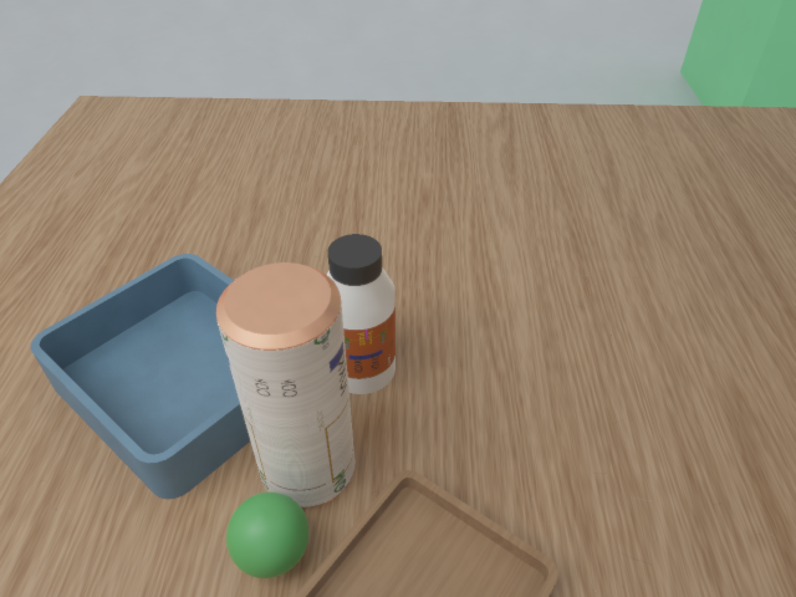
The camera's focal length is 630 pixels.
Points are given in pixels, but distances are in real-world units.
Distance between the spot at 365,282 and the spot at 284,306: 0.088 metres
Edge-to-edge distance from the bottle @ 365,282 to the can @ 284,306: 0.031 metres
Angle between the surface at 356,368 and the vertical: 0°
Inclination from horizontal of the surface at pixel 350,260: 1°
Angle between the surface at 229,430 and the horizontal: 90°
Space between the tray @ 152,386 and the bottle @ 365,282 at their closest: 0.007 metres
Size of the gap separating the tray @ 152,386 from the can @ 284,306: 0.013 metres
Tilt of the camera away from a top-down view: 47°
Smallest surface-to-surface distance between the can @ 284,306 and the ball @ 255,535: 0.004 metres
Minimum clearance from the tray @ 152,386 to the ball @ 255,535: 0.042 metres
